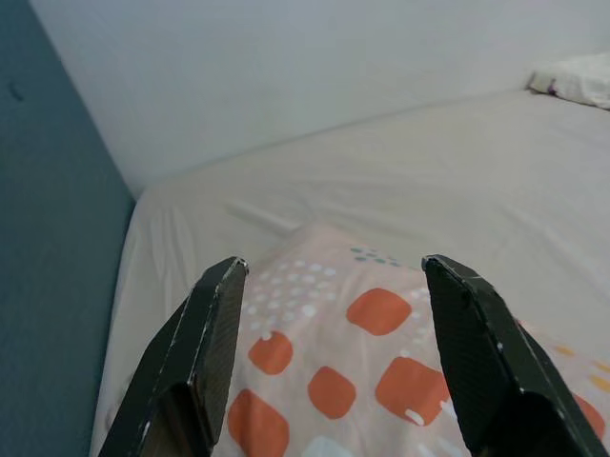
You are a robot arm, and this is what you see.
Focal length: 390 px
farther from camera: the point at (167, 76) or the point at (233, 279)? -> The farther one is the point at (167, 76).
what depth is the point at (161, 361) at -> I'd estimate 7.1 cm.
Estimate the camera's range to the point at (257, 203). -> Approximately 83.8 cm.
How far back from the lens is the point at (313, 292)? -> 46.7 cm or so.
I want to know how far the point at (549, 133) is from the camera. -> Approximately 87.5 cm.
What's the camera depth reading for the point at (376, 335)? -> Somewhere near 39.8 cm.
